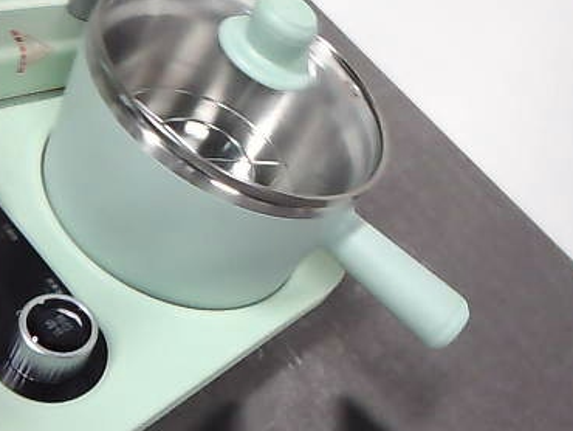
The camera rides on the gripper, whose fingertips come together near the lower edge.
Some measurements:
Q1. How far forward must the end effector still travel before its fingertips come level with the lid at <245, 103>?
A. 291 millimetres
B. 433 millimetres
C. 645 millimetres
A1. A

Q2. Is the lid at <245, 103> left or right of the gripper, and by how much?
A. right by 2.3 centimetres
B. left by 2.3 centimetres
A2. B

